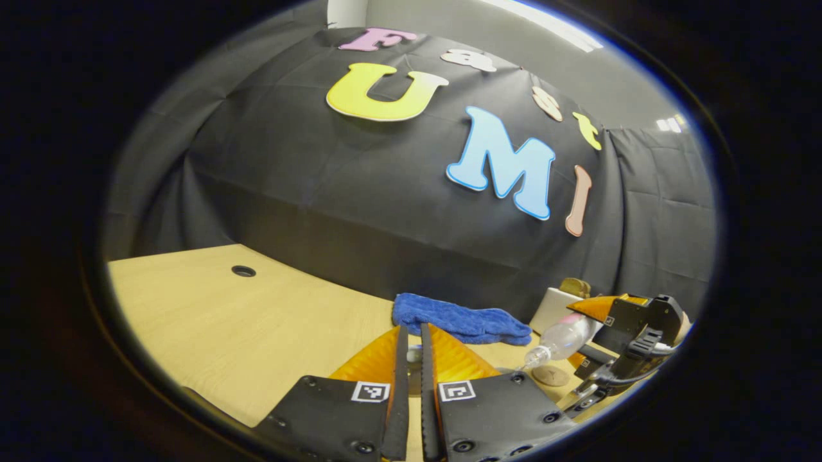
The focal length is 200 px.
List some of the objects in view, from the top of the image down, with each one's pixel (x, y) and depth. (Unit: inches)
- yellow letter U: [349, 96], 17.8 in
- blue letter M: [488, 137], 21.5 in
- brown letter I: [573, 222], 23.5 in
- white box: [552, 308], 19.6 in
- blue towel: [492, 325], 17.2 in

